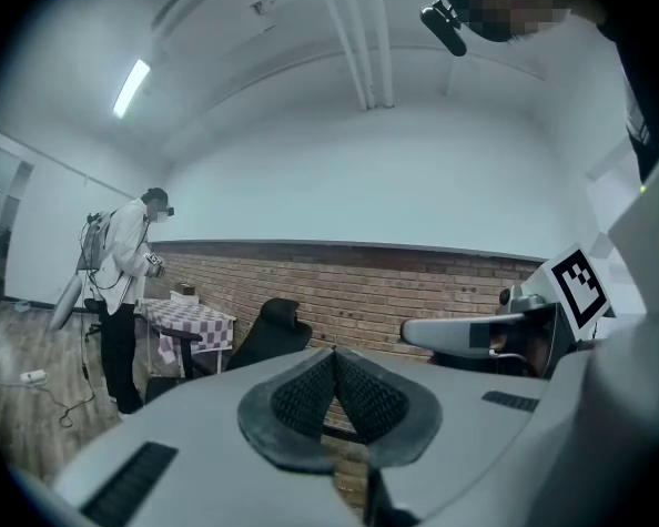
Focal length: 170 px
Which is the closer of the two, point x=421, y=222 or point x=350, y=251?
=> point x=421, y=222
Distance of point x=421, y=222 relative to point x=382, y=264?
=> approx. 36.4 centimeters
Has point x=382, y=264 got more than 50 centimeters of space between it and the camera? (Y/N)
=> Y
How far off is point x=303, y=297 from point x=318, y=293?
=> approx. 12.5 centimeters
depth from camera for point x=318, y=293
=> approx. 117.1 centimeters
